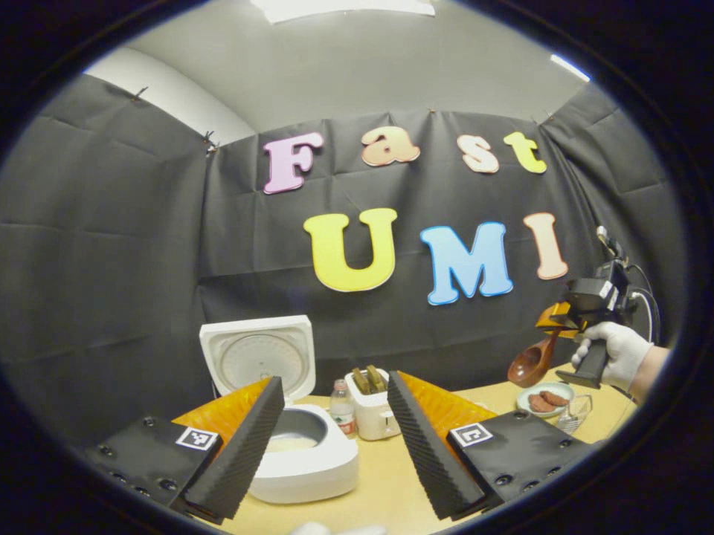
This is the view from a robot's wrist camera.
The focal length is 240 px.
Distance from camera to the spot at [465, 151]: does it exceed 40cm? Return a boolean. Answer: True
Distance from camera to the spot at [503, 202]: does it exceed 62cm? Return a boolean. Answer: True
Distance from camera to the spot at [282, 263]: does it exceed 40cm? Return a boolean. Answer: True
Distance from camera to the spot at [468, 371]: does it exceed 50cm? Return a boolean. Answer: True
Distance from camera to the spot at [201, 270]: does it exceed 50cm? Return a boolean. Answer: True
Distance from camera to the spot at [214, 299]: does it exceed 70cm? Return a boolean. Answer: True
